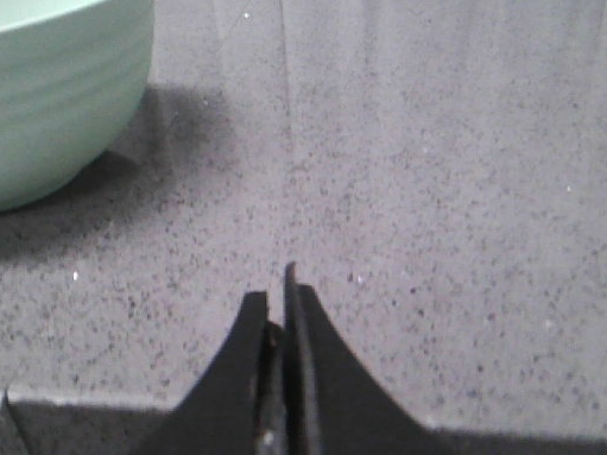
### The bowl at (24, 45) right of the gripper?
no

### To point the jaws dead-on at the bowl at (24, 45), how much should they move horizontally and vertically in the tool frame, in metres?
left: 0.092 metres and up: 0.040 metres

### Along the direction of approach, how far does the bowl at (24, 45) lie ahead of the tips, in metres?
0.116 metres

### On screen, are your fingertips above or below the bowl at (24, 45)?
below

